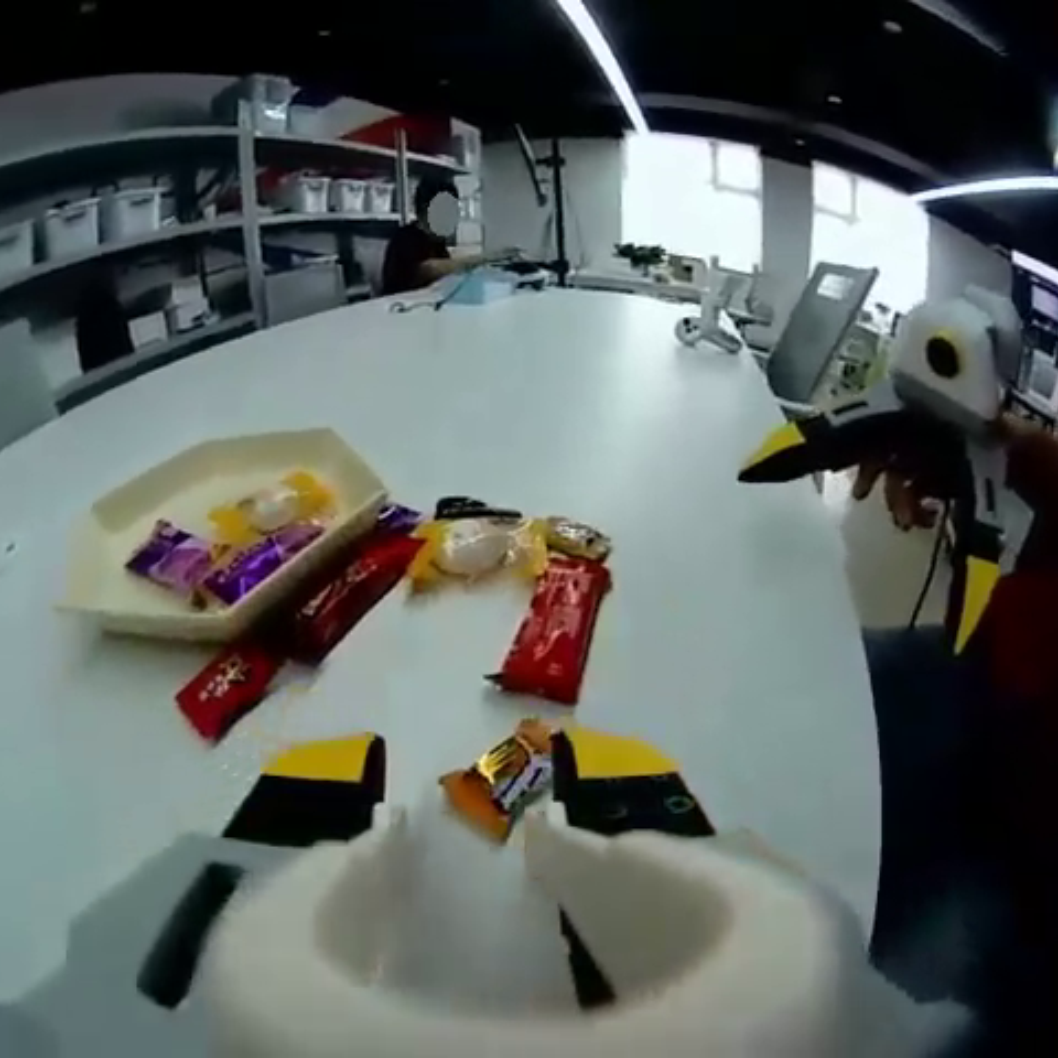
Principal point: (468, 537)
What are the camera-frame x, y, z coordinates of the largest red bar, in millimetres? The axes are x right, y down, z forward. (35, 38, 181)
